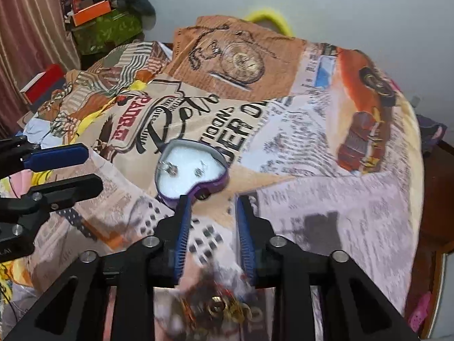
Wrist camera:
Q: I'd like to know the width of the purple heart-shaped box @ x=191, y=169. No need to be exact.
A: That'd be about 4 inches.
